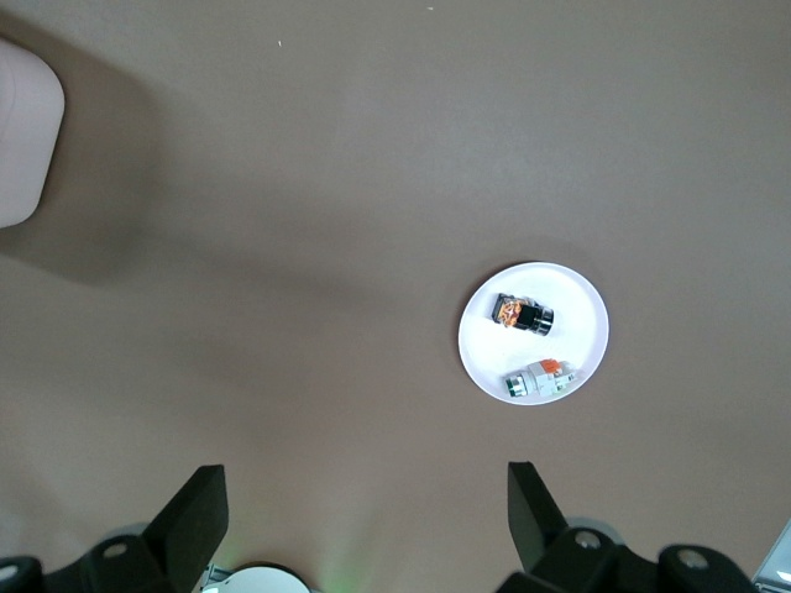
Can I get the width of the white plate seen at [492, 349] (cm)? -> Roughly 18.4 cm.
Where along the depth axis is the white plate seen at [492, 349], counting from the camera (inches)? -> Roughly 23.8 in.
